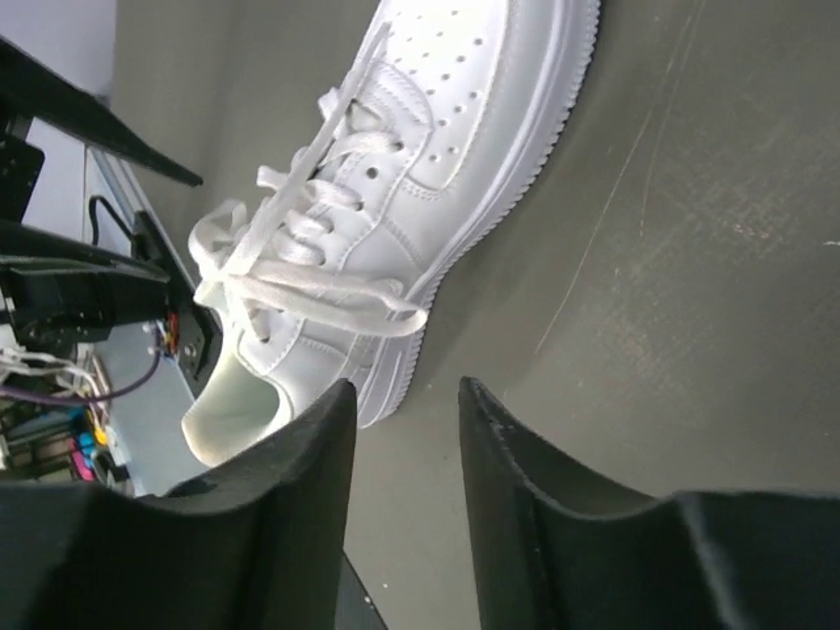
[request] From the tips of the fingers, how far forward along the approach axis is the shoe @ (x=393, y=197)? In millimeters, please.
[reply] 78
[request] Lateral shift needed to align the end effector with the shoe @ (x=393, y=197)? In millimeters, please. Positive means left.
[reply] +6
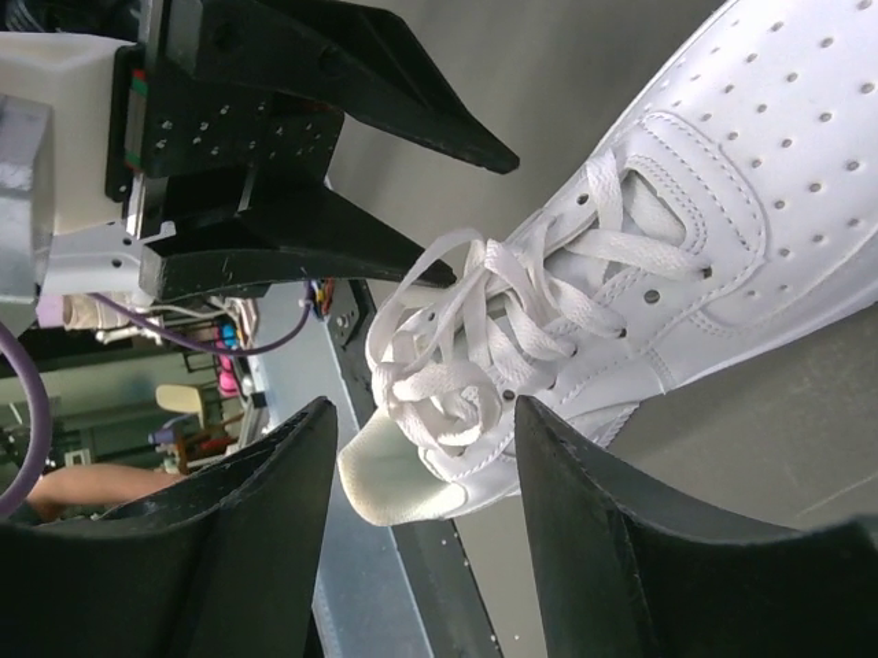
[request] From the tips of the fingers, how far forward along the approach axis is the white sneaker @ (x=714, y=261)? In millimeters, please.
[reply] 15
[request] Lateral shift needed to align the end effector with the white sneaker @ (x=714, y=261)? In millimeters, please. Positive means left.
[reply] -70
